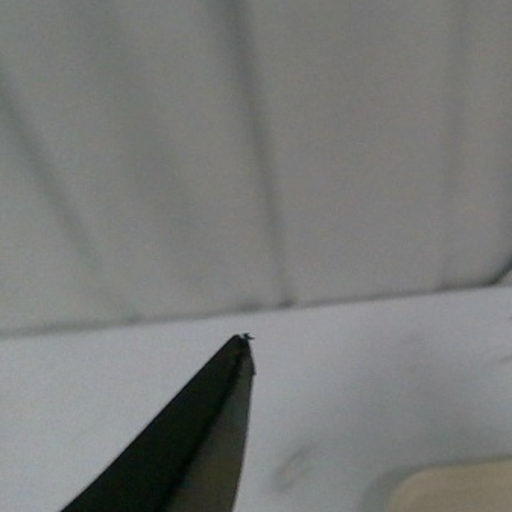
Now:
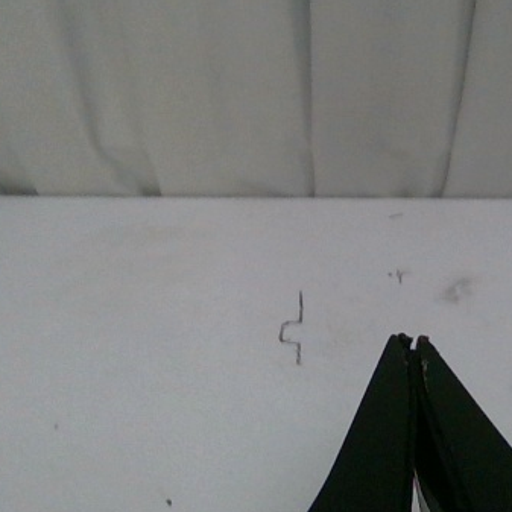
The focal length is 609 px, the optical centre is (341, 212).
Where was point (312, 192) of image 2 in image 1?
[133, 316]
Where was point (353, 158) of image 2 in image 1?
[166, 285]
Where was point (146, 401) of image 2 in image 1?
out of view
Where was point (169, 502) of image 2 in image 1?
out of view
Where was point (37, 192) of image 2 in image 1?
out of view
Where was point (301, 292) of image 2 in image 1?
hidden
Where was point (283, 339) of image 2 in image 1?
out of view
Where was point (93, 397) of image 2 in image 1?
out of view
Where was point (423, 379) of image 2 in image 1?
on the gripper
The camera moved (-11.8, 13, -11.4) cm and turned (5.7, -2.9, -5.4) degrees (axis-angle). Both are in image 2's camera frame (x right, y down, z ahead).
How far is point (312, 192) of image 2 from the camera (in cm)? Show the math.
Match in image 1: (133, 316)
Lens distortion: small
With the camera's turn undone = (133, 316) rotated by (-5.7, 2.9, 5.4) degrees = (151, 358)
Parallax in y = 358 - 192 = 166 px
Pixels from centre = 358 - 212 = 146 px
Depth = (focal length * move down - pixels from centre * move ahead) / parallax = (609 * 13 - 146 * (-11.4)) / 166 = (7917 - (-1664.4)) / 166 = 9581.4 / 166 = 57.7 cm
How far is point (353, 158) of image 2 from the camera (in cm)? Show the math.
Match in image 1: (166, 285)
Lens distortion: small
With the camera's turn undone = (166, 285) rotated by (-5.7, 2.9, 5.4) degrees = (188, 330)
Parallax in y = 330 - 158 = 172 px
Pixels from centre = 330 - 212 = 118 px
Depth = (focal length * move down - pixels from centre * move ahead) / parallax = (609 * 13 - 118 * (-11.4)) / 172 = (7917 - (-1345.2)) / 172 = 9262.2 / 172 = 53.9 cm
